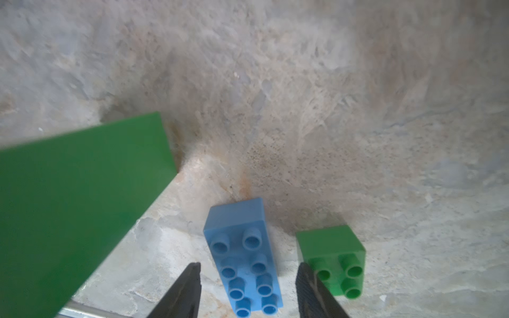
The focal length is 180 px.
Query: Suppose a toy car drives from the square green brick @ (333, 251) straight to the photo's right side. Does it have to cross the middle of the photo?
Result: no
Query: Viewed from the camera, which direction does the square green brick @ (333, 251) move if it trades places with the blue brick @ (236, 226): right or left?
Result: left
